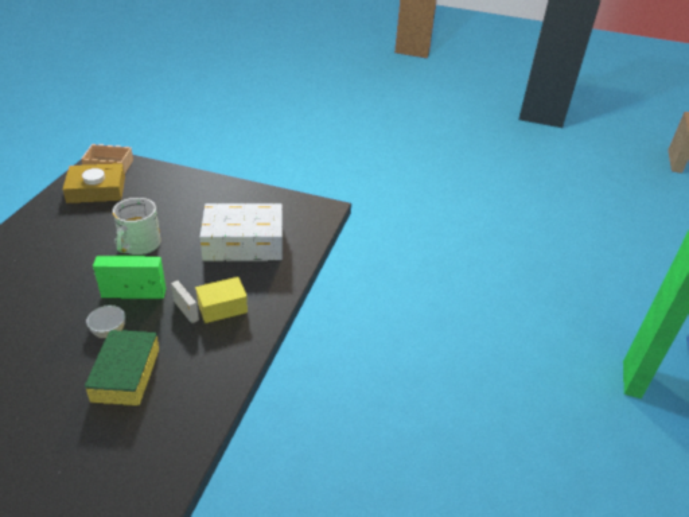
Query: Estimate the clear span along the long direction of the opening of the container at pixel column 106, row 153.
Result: About 8.0 cm
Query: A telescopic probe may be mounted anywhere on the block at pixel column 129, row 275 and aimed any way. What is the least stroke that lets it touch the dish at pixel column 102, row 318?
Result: About 3.9 cm
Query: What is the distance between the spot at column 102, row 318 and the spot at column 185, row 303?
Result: About 13.2 cm
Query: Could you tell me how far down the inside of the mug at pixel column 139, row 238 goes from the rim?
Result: About 6.5 cm
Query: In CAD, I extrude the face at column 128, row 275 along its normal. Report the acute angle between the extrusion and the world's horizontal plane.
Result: About 0 deg
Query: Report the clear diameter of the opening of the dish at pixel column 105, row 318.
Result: About 5.2 cm
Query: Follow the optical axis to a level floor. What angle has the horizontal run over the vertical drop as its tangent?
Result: About 50 deg
